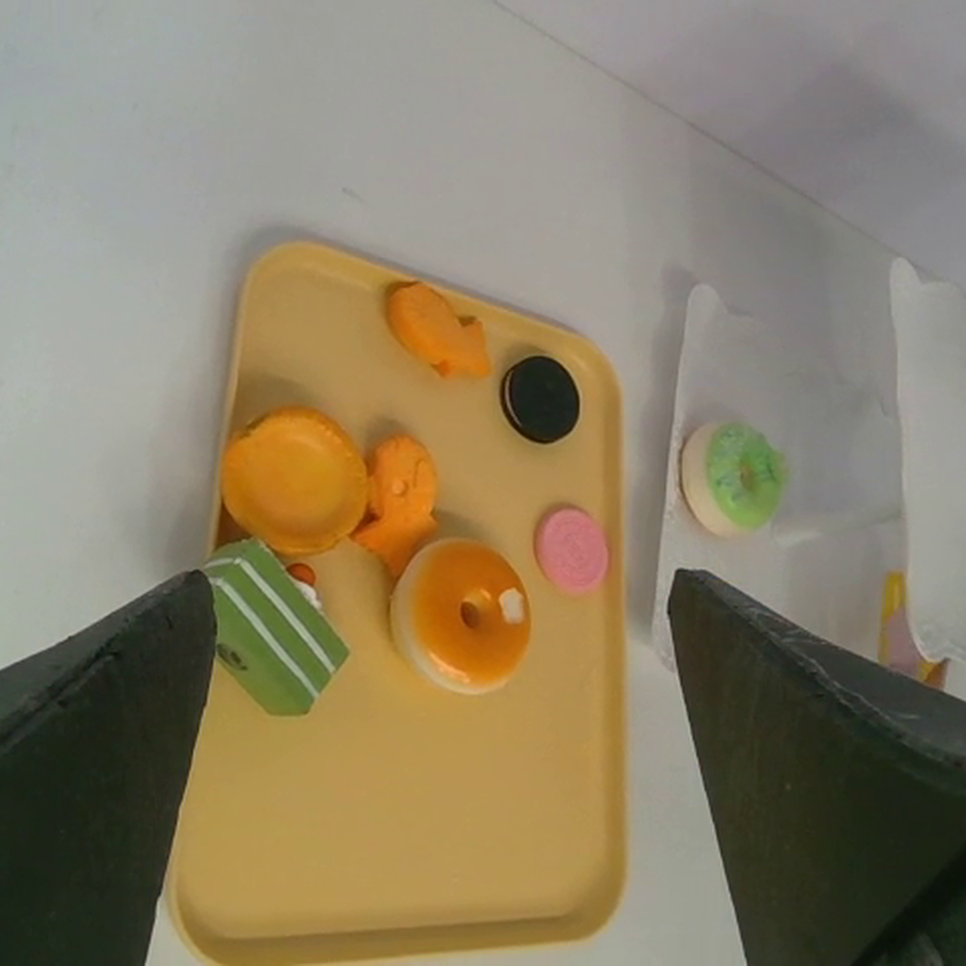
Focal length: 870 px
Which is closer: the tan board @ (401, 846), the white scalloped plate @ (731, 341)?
The tan board.

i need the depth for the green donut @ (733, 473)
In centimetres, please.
Roughly 50.1 centimetres.

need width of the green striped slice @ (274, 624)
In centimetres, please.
Roughly 4.0 centimetres.

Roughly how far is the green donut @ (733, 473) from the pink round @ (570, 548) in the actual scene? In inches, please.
Roughly 4.7 inches.

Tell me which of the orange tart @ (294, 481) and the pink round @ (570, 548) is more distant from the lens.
The pink round.

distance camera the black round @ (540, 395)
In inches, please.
Roughly 18.2 inches.

